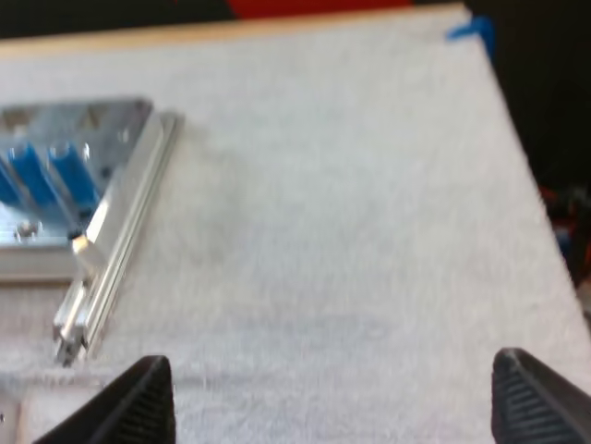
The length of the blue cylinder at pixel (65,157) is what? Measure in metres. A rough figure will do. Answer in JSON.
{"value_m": 0.05}
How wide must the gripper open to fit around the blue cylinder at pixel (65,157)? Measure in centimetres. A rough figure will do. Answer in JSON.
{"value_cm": 2}
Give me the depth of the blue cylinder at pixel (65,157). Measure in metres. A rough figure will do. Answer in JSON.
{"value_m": 0.41}
